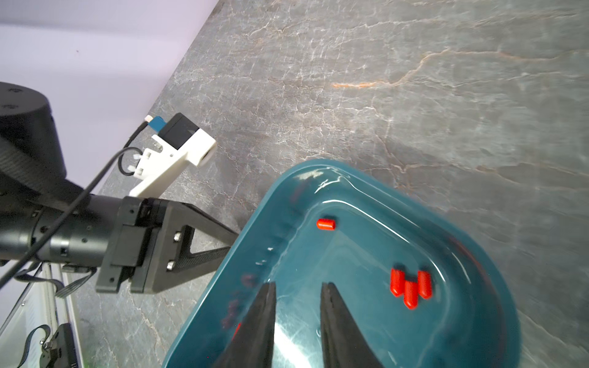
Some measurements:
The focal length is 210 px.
### Hey, which is nearer the camera, pixel (223,23) or pixel (234,103)?
Between pixel (223,23) and pixel (234,103), the lens is nearest to pixel (234,103).

### Distance between pixel (223,23) and pixel (147,160) please
Measured in 3D, the distance from pixel (223,23) to pixel (147,160) is 37.0 cm.

### What's the distance from my viewpoint to pixel (435,37)?
The estimated depth of pixel (435,37) from the camera is 21.7 cm.

### Pixel (435,37) and pixel (291,141): distance?
Straight-line distance, pixel (435,37) to pixel (291,141): 18.4 cm.

### What's the z-distance of pixel (323,96) from the camera?
The scene depth at pixel (323,96) is 25.9 cm.

### How much distance separates the camera from pixel (291,141)?
The picture puts pixel (291,141) at a depth of 26.2 cm.

### Tell me the distance from the viewpoint to pixel (475,59).
In camera coordinates, pixel (475,59) has a depth of 19.4 cm.

### Work out how far pixel (147,160) is from the camera's viewpoint.
Pixel (147,160) appears at a camera distance of 19.0 cm.

